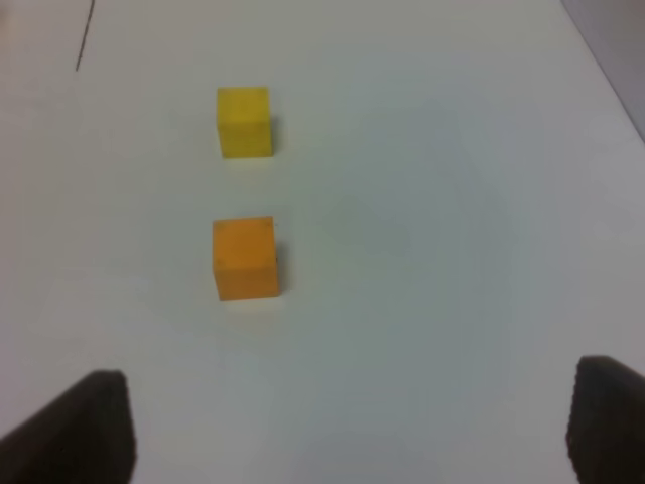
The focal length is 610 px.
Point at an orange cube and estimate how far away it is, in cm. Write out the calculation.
Location: (244, 257)
Edges: (241, 219), (248, 298)
Size in the image = sqrt((248 - 241)**2 + (298 - 219)**2) = 79 px
Actual size ~ 5.3 cm
Depth = focal length * actual size / size in the image = 610 * 5.3 / 79 = 40.9 cm
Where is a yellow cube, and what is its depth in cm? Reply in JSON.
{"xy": [244, 121], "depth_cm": 46.1}
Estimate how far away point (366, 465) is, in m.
0.35
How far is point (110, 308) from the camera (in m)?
0.41
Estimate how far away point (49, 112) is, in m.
0.52
